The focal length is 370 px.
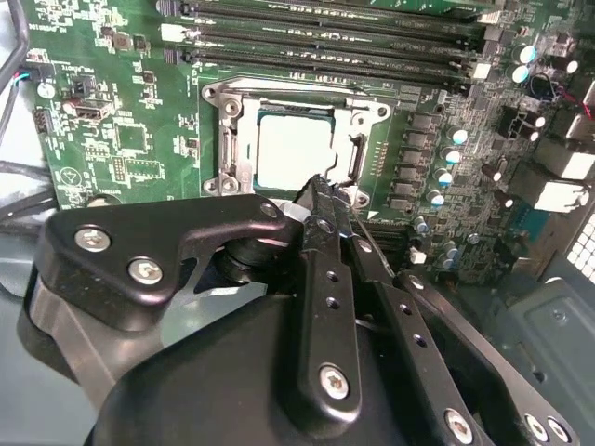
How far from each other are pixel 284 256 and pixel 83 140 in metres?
0.16

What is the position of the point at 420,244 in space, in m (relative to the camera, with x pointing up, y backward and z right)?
(-0.015, -0.233, 0.079)

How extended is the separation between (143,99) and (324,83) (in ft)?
0.32

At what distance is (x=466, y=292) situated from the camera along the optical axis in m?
0.26

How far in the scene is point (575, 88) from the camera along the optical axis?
0.19 meters

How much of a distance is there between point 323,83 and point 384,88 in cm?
3.3

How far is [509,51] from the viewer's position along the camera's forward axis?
18.8 centimetres

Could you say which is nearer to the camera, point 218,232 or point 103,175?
point 218,232

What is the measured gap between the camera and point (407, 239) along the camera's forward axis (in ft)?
0.79

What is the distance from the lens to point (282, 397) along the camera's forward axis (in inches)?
2.49

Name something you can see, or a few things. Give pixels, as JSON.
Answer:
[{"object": "thin wire lever", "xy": [374, 243]}]

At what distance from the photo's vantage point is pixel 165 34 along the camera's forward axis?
6.57 inches

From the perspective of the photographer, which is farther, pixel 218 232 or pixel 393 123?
pixel 393 123

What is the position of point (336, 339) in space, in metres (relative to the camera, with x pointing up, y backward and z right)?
(-0.023, -0.071, 0.008)

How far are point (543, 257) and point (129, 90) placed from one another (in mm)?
262

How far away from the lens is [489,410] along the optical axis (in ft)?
0.28

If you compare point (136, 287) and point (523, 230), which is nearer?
point (136, 287)

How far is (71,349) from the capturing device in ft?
0.22
